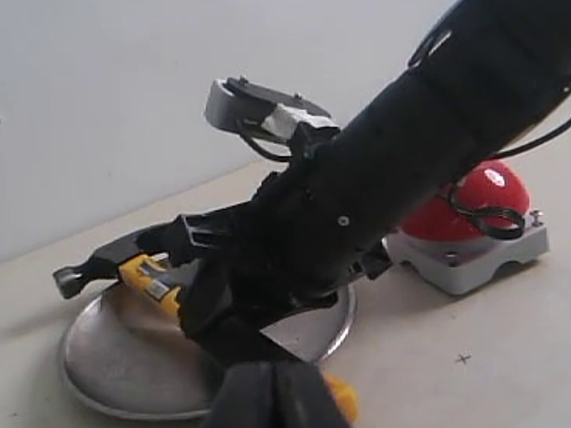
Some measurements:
camera range to the spot at (51, 337) (cm): 55.9
nearer to lens (the spot at (14, 13) / the spot at (395, 37)): spot at (14, 13)
farthest of the spot at (92, 353) and the spot at (102, 73): spot at (102, 73)
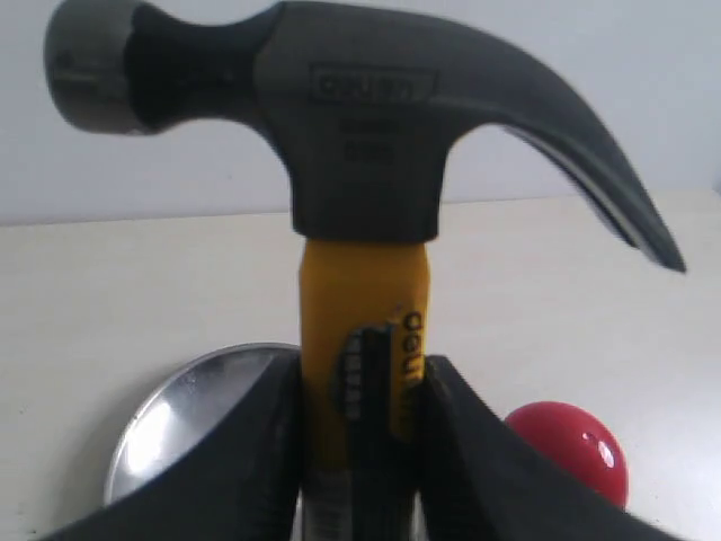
camera range to the spot at (468, 96) (cm): 8.2
nearer to lens (the spot at (267, 80) / the spot at (115, 225)): spot at (267, 80)
farthest of the spot at (88, 521) and the spot at (580, 19): spot at (580, 19)
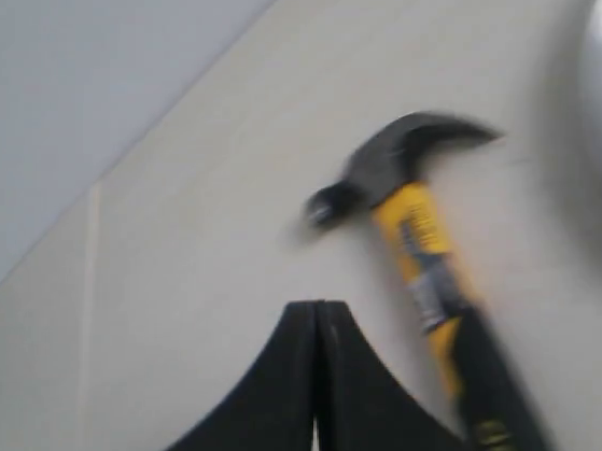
camera range to the spot at (290, 78) (cm): 38.1
nearer to lens (the spot at (388, 92) / the spot at (2, 320)): spot at (388, 92)
farthest of the spot at (96, 290) and the spot at (560, 187): spot at (96, 290)
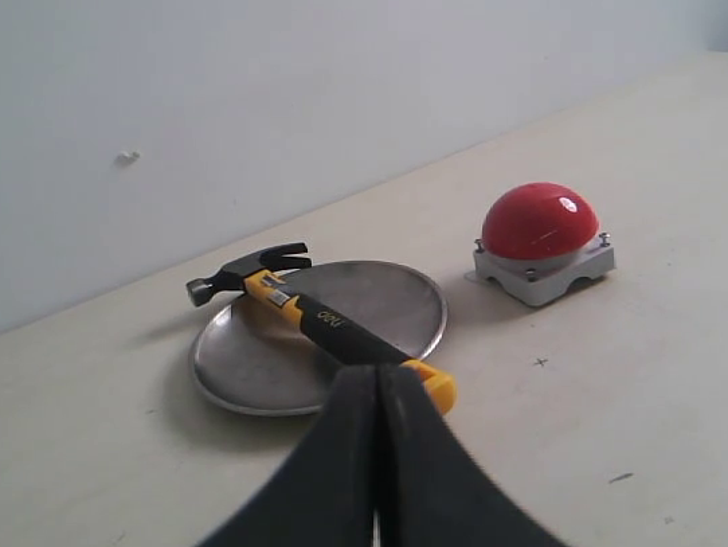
camera range to the spot at (253, 390) (cm): 48.1
nearer to lens (the spot at (104, 192) / the spot at (343, 323)): spot at (343, 323)
farthest of the spot at (670, 390) and the spot at (82, 358): spot at (82, 358)
